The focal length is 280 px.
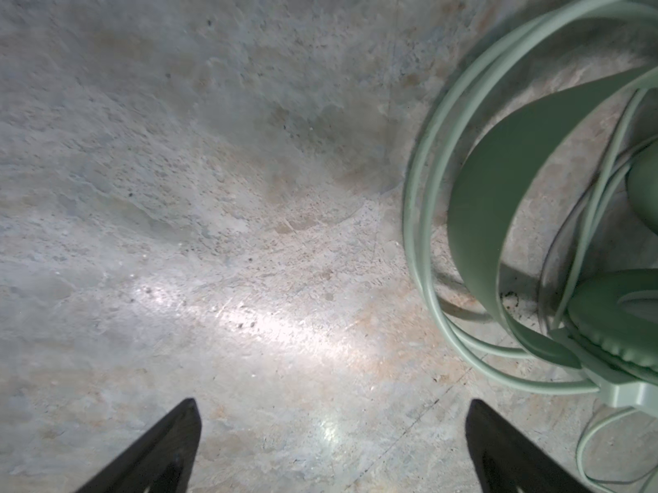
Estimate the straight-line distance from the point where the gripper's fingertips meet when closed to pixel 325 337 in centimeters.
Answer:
7.5

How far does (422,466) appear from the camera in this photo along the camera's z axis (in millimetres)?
221

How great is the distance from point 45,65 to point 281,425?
0.669ft

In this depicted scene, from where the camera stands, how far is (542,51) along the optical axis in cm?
14.5

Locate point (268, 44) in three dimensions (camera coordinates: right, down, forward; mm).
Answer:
(-26, -80, 120)

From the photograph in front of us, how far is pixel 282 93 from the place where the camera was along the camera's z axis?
126 millimetres

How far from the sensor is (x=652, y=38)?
15.6cm

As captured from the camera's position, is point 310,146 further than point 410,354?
No

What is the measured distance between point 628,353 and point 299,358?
0.179m

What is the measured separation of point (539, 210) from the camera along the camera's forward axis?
17.4 cm

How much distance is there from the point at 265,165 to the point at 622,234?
249 mm

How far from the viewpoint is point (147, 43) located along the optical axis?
0.112 meters

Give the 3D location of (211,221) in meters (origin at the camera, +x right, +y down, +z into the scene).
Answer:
(-0.057, -0.011, 0.136)

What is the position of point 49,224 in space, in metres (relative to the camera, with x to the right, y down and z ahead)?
(-0.122, -0.009, 0.122)

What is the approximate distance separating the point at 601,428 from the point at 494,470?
319 mm

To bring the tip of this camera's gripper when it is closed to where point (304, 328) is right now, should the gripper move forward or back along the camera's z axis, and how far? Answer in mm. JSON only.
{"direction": "forward", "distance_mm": 70}

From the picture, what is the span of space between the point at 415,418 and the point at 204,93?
0.761 feet

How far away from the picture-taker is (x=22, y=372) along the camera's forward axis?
13.7 centimetres

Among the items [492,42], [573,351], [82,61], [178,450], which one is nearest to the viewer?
[178,450]

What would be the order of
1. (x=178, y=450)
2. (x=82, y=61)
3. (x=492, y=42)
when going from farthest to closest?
(x=492, y=42), (x=82, y=61), (x=178, y=450)

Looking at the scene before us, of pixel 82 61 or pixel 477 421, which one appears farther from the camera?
pixel 82 61

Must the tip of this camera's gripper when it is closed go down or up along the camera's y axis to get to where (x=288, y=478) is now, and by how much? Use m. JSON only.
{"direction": "down", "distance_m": 0.102}

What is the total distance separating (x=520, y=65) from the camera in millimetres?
145

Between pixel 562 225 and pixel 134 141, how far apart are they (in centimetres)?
24.7

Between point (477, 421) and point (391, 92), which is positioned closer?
point (477, 421)

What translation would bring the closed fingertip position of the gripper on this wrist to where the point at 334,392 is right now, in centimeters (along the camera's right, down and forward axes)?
(0.4, 3.7, 8.8)

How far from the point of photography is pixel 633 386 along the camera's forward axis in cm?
14.3
